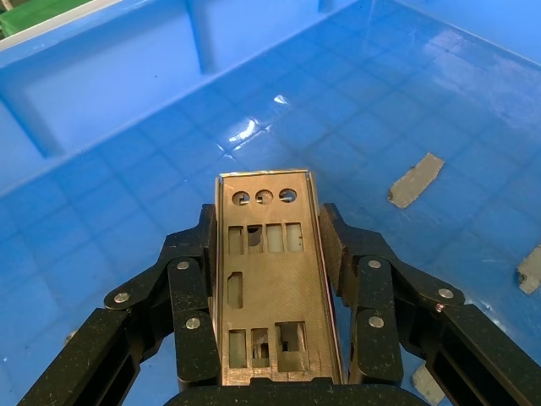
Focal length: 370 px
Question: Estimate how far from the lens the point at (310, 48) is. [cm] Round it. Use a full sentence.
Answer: The point at (310, 48) sits 29 centimeters from the camera.

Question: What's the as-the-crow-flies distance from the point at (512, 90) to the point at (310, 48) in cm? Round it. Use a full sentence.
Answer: The Euclidean distance from the point at (512, 90) to the point at (310, 48) measures 14 centimeters.

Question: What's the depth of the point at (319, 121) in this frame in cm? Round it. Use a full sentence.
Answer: The camera depth at the point at (319, 121) is 25 centimeters.

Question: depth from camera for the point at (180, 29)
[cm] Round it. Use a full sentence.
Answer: The photo places the point at (180, 29) at a depth of 23 centimeters.

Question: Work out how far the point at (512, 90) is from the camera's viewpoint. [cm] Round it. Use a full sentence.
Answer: Along the camera's viewing axis, the point at (512, 90) is 26 centimeters out.

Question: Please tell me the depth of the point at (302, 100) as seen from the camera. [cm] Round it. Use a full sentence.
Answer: The range from the camera to the point at (302, 100) is 26 centimeters.

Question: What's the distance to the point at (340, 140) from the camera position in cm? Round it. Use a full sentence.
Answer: The point at (340, 140) is at a depth of 24 centimeters.

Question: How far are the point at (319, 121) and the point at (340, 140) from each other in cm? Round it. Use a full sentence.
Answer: The direct distance between the point at (319, 121) and the point at (340, 140) works out to 2 centimeters.

